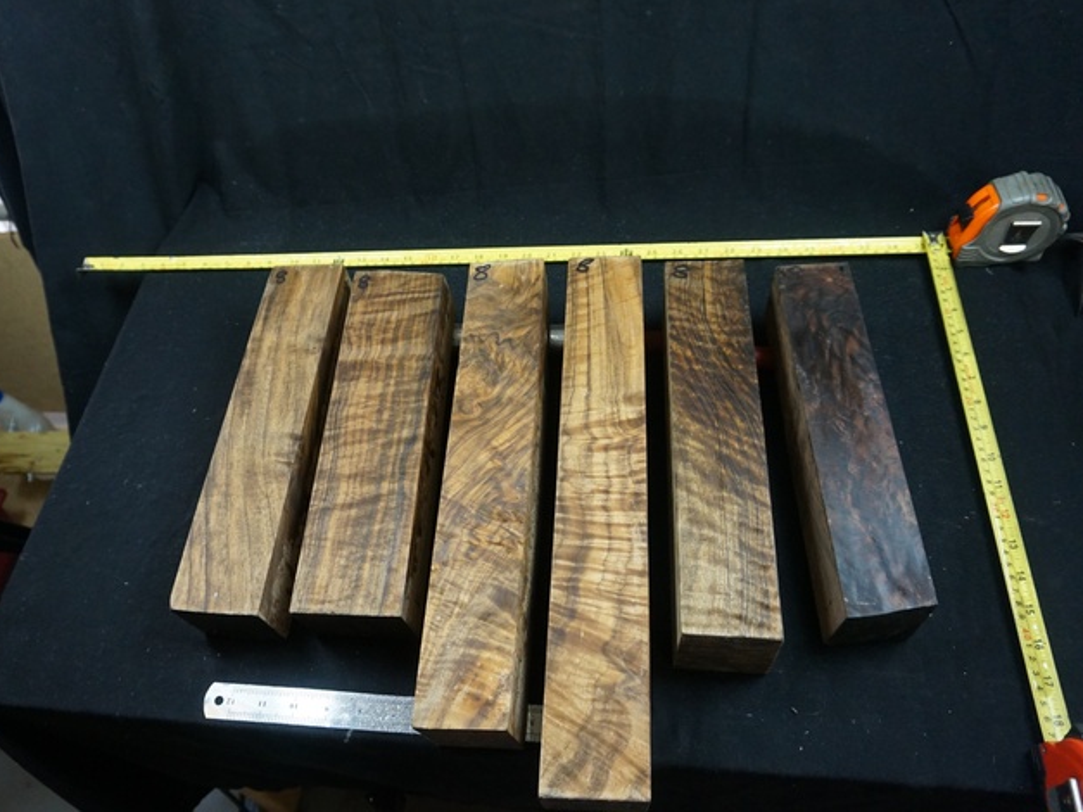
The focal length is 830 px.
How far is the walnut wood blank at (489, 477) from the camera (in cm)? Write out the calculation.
Edge pixels: (498, 261), (467, 745)
True size across the view: about 38.7 cm
Size in pixels = sqrt((498 - 467)^2 + (745 - 261)^2) = 485 px
Depth = focal length * true size / size in pixels = 830 * 38.7 / 485 = 66.2 cm
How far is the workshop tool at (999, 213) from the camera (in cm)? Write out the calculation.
Edge pixels: (949, 221), (1069, 221)
True size across the view: about 10.8 cm
Size in pixels = 1069 - 949 = 120 px
Depth = focal length * true size / size in pixels = 830 * 10.8 / 120 = 74.7 cm
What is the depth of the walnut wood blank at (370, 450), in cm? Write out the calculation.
Edge pixels: (412, 272), (352, 625)
True size across the view: about 30.0 cm
Size in pixels = sqrt((412 - 352)^2 + (625 - 272)^2) = 358 px
Depth = focal length * true size / size in pixels = 830 * 30.0 / 358 = 69.6 cm
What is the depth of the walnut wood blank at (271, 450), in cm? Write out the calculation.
Edge pixels: (292, 267), (224, 630)
True size across the view: about 32.1 cm
Size in pixels = sqrt((292 - 224)^2 + (630 - 267)^2) = 369 px
Depth = focal length * true size / size in pixels = 830 * 32.1 / 369 = 72.2 cm
